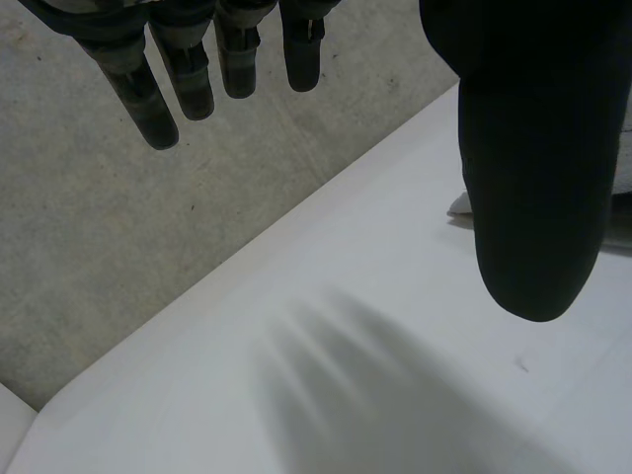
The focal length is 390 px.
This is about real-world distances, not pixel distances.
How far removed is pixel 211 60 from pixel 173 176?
7.34 inches

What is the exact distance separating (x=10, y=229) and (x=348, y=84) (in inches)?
22.12

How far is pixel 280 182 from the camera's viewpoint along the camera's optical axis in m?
0.66

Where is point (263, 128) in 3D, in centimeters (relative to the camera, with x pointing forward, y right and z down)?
(63.5, -8.8, -18.3)

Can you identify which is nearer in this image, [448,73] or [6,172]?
[6,172]

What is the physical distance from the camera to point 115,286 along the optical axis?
58.6 centimetres

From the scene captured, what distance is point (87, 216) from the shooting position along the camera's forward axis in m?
0.56

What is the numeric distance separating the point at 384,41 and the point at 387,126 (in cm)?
14.9

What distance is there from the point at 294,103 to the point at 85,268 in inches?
16.35

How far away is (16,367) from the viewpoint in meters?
0.55

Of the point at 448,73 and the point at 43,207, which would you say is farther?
the point at 448,73

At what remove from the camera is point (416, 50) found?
0.72 meters

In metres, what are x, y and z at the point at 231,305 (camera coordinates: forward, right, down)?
(0.445, -0.098, 0.075)

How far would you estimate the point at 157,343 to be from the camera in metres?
0.49

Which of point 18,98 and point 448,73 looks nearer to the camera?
point 18,98

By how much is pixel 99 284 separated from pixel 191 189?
198 mm

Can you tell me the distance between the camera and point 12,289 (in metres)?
0.54

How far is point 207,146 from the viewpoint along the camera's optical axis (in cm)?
60.7

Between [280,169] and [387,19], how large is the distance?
334 mm

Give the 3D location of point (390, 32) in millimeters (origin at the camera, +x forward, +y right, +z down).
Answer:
(693, 132, -375)

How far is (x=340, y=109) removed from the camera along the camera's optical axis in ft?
2.23
